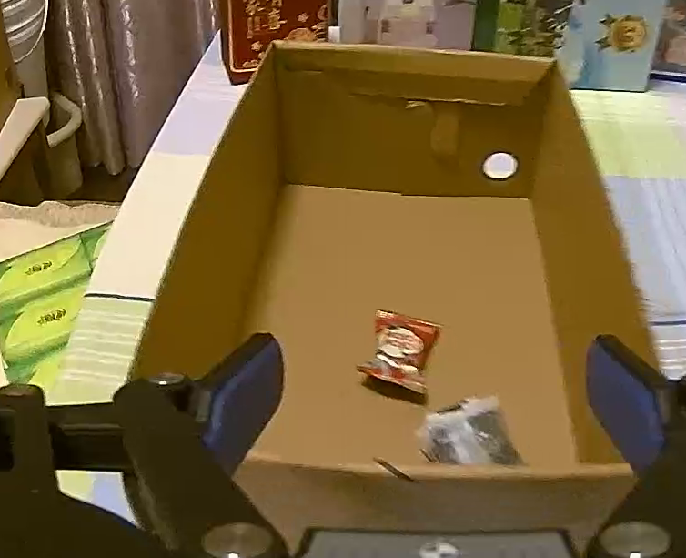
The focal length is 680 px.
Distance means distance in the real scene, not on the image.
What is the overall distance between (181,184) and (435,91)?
230 millimetres

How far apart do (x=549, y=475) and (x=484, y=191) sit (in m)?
0.35

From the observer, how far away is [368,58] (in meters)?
0.47

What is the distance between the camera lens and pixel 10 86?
1.31 meters

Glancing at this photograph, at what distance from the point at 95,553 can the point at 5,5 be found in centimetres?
151.4

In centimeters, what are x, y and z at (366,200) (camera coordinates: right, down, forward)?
(1.8, -6.3, 54.7)

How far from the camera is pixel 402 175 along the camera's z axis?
53.8 cm

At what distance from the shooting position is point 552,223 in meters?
0.46

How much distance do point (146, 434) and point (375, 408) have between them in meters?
0.32

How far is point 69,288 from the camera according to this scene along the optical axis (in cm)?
72.6

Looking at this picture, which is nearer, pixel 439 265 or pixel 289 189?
pixel 439 265

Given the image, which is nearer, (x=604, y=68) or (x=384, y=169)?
(x=384, y=169)

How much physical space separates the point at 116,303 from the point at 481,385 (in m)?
0.26

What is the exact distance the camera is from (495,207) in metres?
0.54

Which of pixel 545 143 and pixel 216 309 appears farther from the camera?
pixel 545 143

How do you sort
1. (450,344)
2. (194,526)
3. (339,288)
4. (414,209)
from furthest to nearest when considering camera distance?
1. (414,209)
2. (339,288)
3. (450,344)
4. (194,526)

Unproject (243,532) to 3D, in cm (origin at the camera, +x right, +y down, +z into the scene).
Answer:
(-1.1, 2.7, 6.8)

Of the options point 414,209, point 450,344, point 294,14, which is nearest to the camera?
point 450,344

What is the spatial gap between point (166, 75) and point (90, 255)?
3.548 feet

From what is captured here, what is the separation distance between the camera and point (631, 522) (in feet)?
0.21

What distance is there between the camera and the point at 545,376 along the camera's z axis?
0.41 metres

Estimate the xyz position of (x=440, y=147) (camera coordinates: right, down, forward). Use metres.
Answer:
(0.075, -0.101, 0.515)

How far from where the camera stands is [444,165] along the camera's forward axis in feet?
1.73
